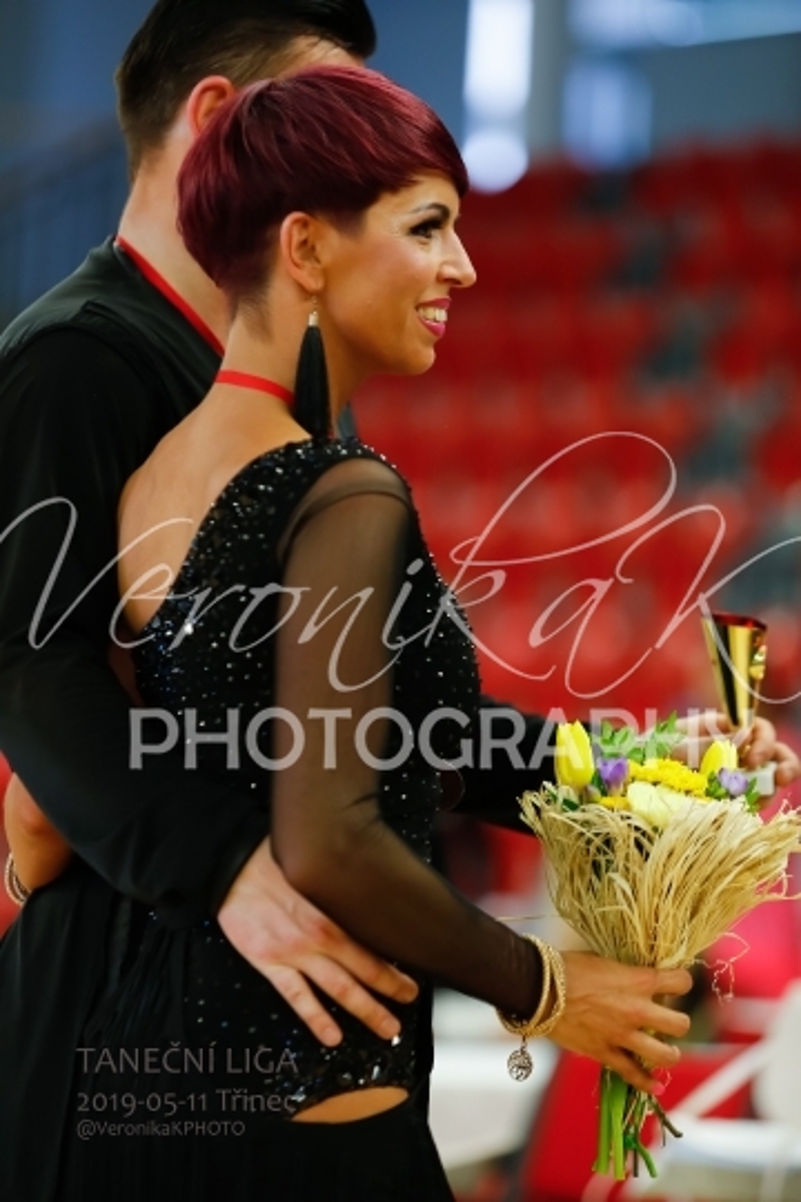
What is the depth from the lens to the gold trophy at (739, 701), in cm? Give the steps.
Opposite edges: (745, 615), (755, 791)
True span across the view ≈ 14.4 cm
Apparent span = √((755 − 745)² + (791 − 615)²) = 176 px
Focal length ≈ 6390 px
Distance from the camera = focal length × true span / apparent span = 6390 × 14.4 / 176 = 522.8 cm
